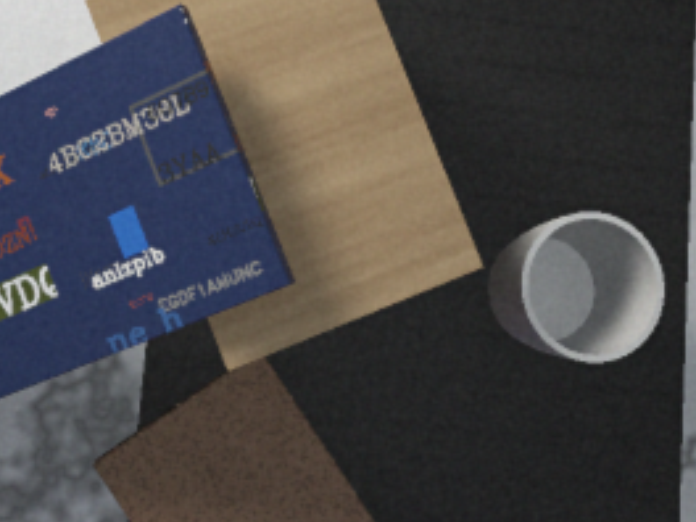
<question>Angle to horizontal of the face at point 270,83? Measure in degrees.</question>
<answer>0</answer>
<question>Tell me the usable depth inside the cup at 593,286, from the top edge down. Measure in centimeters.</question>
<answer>4</answer>
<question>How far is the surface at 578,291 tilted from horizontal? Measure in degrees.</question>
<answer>1</answer>
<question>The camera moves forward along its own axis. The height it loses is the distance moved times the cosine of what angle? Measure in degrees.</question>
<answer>10</answer>
